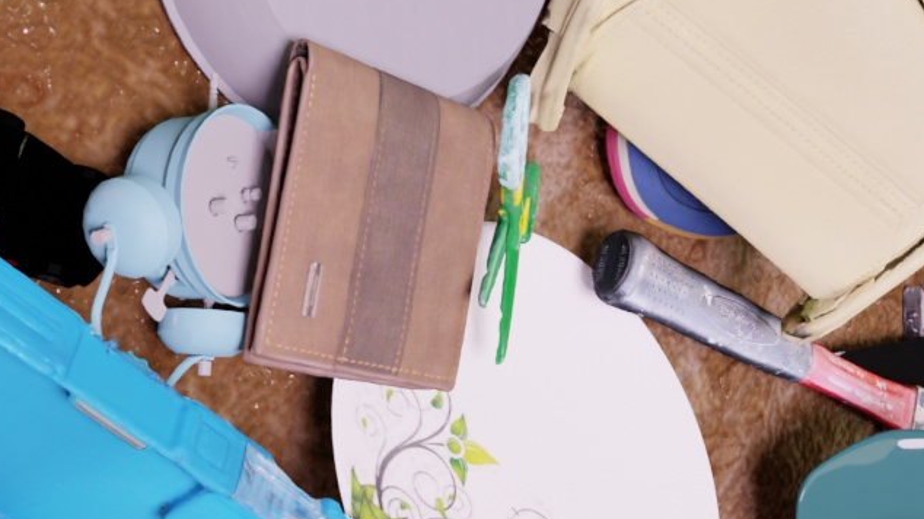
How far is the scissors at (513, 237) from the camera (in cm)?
57.0
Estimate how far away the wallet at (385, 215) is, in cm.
51.7
